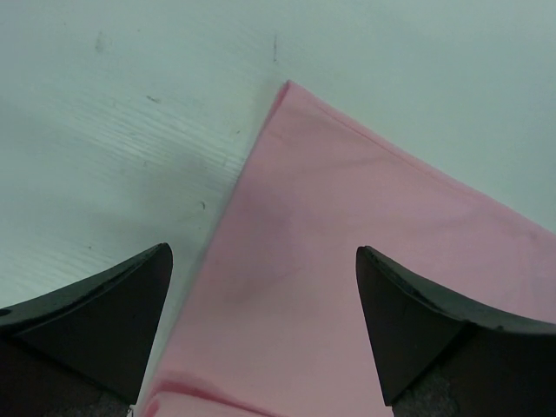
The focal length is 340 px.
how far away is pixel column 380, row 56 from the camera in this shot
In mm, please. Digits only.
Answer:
248
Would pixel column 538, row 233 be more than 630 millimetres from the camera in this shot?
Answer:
Nope.
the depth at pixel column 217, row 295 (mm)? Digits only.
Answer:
234
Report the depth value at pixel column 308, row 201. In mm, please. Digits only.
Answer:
246
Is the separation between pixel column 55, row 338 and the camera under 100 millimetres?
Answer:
Yep.
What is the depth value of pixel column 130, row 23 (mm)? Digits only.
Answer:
199
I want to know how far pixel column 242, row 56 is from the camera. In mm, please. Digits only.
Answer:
220
